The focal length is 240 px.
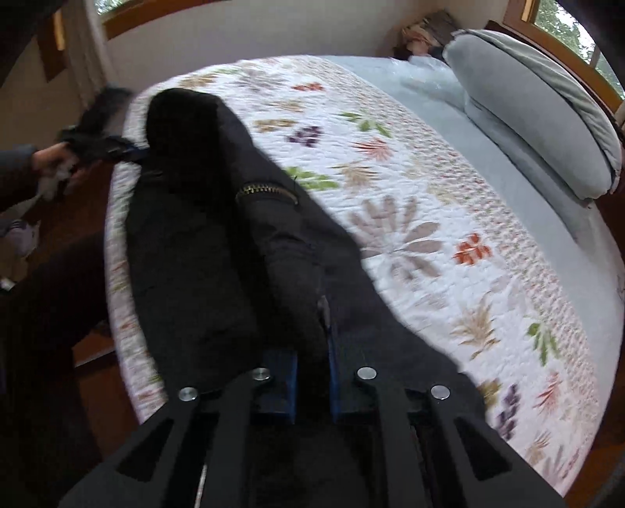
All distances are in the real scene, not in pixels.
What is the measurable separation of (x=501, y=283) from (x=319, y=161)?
38.4 cm

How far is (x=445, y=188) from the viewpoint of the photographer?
0.418m

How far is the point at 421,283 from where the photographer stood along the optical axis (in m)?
0.305

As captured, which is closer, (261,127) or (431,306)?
(431,306)

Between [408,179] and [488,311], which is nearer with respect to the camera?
[488,311]

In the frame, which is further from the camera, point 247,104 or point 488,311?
point 247,104

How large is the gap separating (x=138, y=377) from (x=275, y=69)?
0.964m

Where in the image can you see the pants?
(203,242)

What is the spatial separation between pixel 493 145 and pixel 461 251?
0.634 meters

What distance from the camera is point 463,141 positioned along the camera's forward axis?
56.8 cm

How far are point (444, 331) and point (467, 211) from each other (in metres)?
0.260

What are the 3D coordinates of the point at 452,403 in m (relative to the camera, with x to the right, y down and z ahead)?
(0.046, 0.045, 0.061)

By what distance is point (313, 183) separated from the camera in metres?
0.376

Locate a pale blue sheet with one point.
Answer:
[507,188]

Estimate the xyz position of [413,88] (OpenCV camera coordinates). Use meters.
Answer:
(0.397, -0.711, 0.692)

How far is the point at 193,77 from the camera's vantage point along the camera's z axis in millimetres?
538

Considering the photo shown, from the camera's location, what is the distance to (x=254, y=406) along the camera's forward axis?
0.067 m

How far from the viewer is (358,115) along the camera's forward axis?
1.689 feet

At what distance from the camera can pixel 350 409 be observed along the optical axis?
6.9 cm

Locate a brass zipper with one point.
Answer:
(266, 188)

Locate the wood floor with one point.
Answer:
(97, 382)
